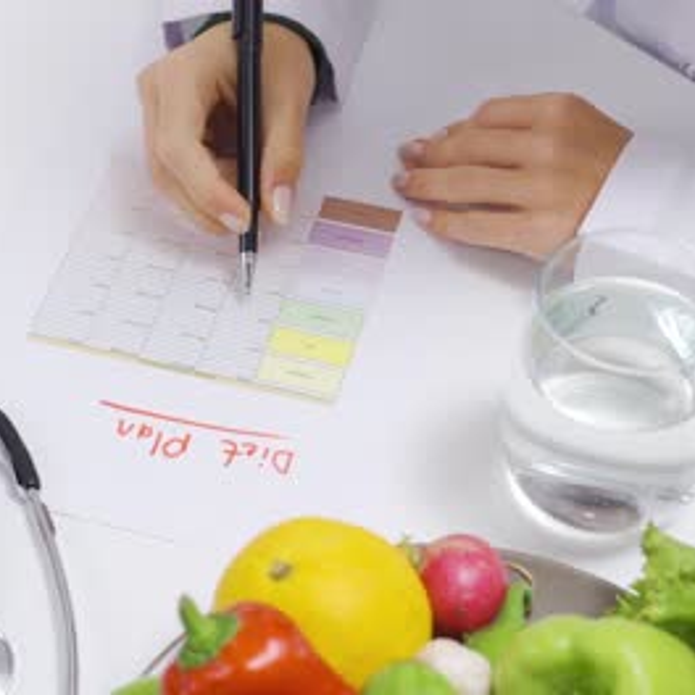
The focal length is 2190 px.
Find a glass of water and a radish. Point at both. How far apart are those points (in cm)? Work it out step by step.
Glass of water: at (617, 385), depth ≈ 86.6 cm
Radish: at (462, 583), depth ≈ 81.3 cm
Offset in the image plane ≈ 9.8 cm
Depth offset = 86.6 − 81.3 = 5.3 cm
Distance = √(offset in the image plane² + depth offset²) = √(9.8² + 5.3²) = 11.1 cm
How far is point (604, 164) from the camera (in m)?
1.001
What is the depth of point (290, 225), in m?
1.013
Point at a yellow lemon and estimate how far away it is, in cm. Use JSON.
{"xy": [335, 593], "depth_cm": 78.5}
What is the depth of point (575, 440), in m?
0.878
